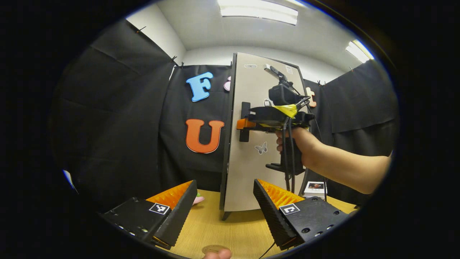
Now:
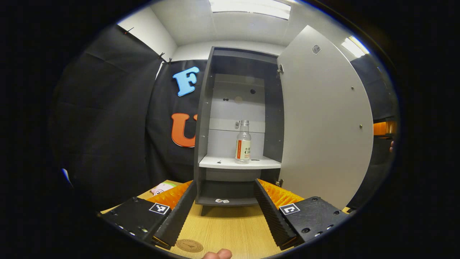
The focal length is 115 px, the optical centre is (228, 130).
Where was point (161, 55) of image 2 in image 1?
[173, 58]
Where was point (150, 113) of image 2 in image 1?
[164, 117]
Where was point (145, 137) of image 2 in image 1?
[157, 142]
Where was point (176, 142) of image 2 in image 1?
[190, 148]
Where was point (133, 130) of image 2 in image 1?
[145, 135]
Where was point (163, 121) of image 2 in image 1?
[177, 126]
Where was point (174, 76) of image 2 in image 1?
[188, 81]
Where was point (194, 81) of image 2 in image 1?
[208, 87]
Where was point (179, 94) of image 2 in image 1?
[194, 99]
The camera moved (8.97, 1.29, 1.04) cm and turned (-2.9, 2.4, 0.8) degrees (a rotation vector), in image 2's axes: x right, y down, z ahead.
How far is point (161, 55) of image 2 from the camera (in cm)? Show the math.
Match in image 1: (173, 58)
Lens distortion: too large to triangulate
Estimated depth: about 80.6 cm
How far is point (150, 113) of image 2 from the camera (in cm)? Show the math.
Match in image 1: (164, 117)
Lens distortion: too large to triangulate
Estimated depth: about 82.0 cm
